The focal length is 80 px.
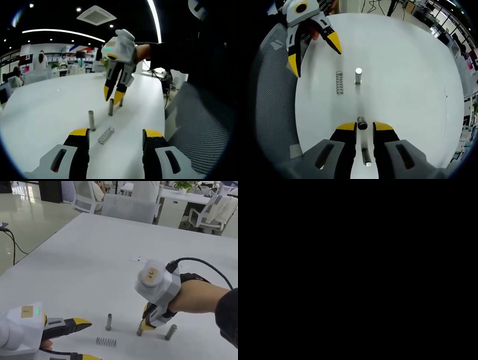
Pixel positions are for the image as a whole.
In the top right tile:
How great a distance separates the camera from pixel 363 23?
0.257 m

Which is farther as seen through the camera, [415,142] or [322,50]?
[322,50]

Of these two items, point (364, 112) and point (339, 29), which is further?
point (339, 29)

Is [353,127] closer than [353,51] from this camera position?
Yes

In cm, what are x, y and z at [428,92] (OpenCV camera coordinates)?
(22.2, 1.3, 19.3)

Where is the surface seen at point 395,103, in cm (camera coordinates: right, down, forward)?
(8.3, 3.7, 17.7)

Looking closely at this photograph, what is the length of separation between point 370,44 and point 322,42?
17.1 cm

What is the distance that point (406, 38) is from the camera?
0.252m

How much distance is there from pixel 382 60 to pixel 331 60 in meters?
0.143

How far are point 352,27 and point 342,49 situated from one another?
0.439 feet

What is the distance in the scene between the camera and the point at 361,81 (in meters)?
0.185

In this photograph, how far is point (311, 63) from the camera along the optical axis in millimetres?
195

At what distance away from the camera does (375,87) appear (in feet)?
0.606

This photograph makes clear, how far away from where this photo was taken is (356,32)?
9.27 inches

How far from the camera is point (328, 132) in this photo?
150 mm

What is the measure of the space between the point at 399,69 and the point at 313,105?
25.1 centimetres

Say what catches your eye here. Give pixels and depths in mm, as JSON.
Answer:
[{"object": "sprung pin", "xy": [362, 124], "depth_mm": 108}]

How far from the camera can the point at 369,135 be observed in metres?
0.155
